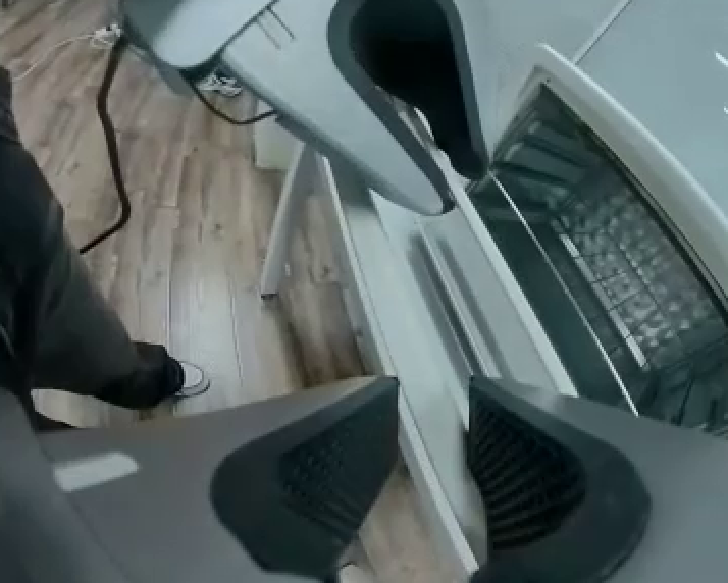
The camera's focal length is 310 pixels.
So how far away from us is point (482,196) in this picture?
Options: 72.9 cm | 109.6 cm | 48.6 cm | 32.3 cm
32.3 cm
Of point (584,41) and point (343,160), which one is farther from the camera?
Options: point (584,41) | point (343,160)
point (584,41)
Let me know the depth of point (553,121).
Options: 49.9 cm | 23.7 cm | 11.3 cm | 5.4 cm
23.7 cm
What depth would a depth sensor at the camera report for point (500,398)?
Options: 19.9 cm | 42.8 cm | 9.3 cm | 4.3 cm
9.3 cm
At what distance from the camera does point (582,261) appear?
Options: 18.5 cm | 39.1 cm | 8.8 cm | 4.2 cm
39.1 cm
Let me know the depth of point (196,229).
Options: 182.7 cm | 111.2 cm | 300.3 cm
111.2 cm
